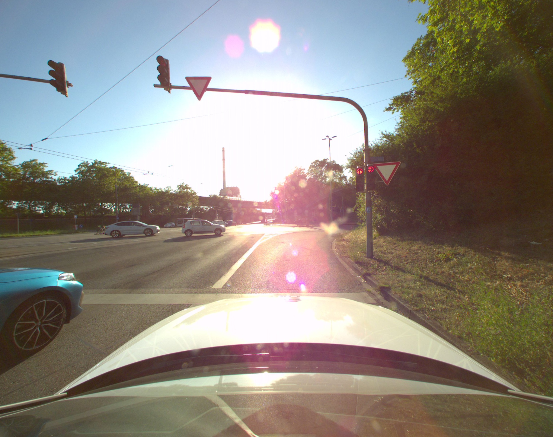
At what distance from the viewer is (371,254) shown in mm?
7006

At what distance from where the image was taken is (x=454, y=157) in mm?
6682

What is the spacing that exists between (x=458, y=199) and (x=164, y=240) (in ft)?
56.5

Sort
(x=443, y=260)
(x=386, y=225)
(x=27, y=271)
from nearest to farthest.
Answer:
(x=27, y=271), (x=443, y=260), (x=386, y=225)

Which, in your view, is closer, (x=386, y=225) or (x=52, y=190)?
(x=386, y=225)

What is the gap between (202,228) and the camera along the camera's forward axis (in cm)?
1921

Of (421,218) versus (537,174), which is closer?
(537,174)

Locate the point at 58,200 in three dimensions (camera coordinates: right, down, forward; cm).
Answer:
(-6121, -448, 5700)

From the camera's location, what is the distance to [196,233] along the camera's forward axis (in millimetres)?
19176

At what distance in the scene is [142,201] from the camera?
198ft

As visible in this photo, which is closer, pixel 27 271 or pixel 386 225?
pixel 27 271

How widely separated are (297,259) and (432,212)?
4.84 metres

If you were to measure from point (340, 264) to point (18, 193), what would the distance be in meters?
75.0

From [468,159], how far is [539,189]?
1.93 m

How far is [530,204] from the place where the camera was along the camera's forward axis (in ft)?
19.4

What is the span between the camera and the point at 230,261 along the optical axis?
24.1ft

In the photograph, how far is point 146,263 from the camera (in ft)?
24.5

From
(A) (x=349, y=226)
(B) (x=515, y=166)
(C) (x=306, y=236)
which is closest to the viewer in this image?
(B) (x=515, y=166)

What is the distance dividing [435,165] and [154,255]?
11.6 m

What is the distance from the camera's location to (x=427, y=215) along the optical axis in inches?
289

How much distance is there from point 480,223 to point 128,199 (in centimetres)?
6910

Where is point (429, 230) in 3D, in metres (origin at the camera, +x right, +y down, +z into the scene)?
(5.61, 0.50, 7.76)

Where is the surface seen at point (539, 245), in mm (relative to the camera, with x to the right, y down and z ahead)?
(5394, 575, 4303)
